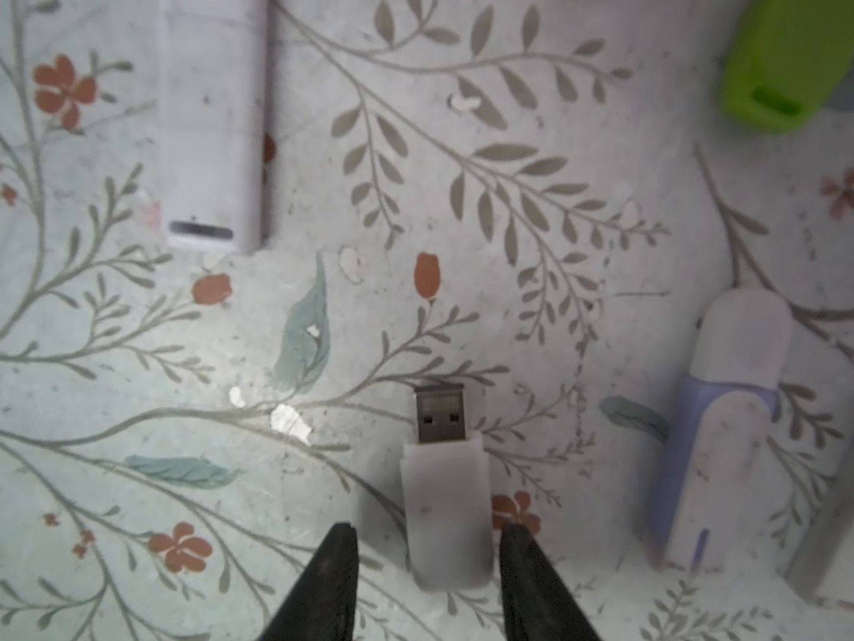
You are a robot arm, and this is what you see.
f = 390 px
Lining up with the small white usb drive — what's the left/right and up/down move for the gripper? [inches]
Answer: right: 0.1, up: 0.4
